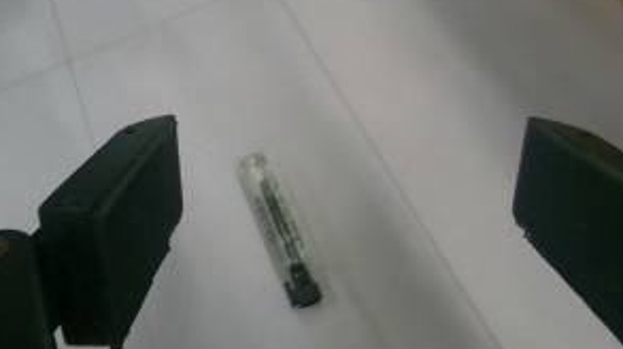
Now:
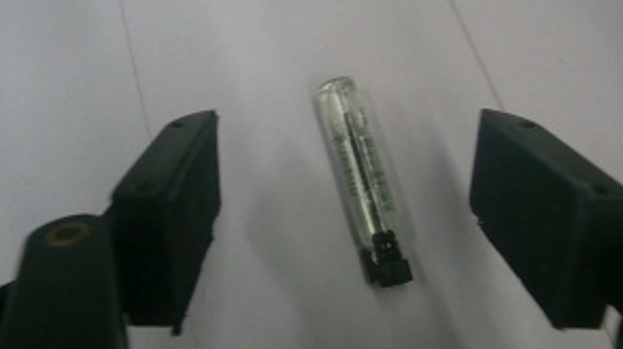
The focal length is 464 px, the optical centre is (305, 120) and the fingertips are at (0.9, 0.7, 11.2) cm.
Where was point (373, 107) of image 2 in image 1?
[283, 175]
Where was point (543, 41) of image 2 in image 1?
[407, 104]
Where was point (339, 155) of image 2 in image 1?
[259, 211]
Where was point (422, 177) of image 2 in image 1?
[327, 224]
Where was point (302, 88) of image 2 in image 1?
[228, 167]
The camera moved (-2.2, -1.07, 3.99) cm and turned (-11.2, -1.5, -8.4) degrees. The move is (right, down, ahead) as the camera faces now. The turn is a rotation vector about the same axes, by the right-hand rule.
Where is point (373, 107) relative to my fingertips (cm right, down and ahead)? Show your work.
Same point in image 1: (283, 175)
Lens distortion: small
With the camera's turn undone = (283, 175) rotated by (11.2, 1.5, 8.4) degrees = (294, 81)
Disparity in x = 294 - 373 = -79 px
Pixels from centre = 294 - 305 = -11 px
Depth = (focal length * move right - pixels from centre * move ahead) / disparity = (464 * (-2.2) - (-11) * 3.99) / (-79) = (-1020.8 - (-43.89)) / (-79) = -976.91 / (-79) = 12.4 cm
Right of the camera = (x - centre x) * depth / focal length = (373 - 305) * 12.4 / 464 = 1.8 cm
Down from the camera = (y - centre y) * depth / focal length = (107 - 120) * 12.4 / 464 = -0.3 cm
Offset = (right, down, depth) - fingertips = (1.8, -0.3, 12.4) - (0.9, 0.7, 11.2) = (0.9, -1.0, 1.2) cm
Would closing now pinch that exact spot? maybe
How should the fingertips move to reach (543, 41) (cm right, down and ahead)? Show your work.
Same point in image 1: (407, 104)
Lens distortion: small
With the camera's turn undone = (407, 104) rotated by (11.2, 1.5, 8.4) degrees = (430, 28)
Disparity in x = 430 - 543 = -113 px
Pixels from centre = 430 - 305 = 125 px
Depth = (focal length * move right - pixels from centre * move ahead) / disparity = (464 * (-2.2) - 125 * 3.99) / (-113) = (-1020.8 - 498.75) / (-113) = -1519.55 / (-113) = 13.4 cm
Right of the camera = (x - centre x) * depth / focal length = (543 - 305) * 13.4 / 464 = 6.9 cm
Down from the camera = (y - centre y) * depth / focal length = (41 - 120) * 13.4 / 464 = -2.3 cm
Offset = (right, down, depth) - fingertips = (6.9, -2.3, 13.4) - (0.9, 0.7, 11.2) = (6.0, -3.0, 2.2) cm
Would closing now pinch that exact spot? no
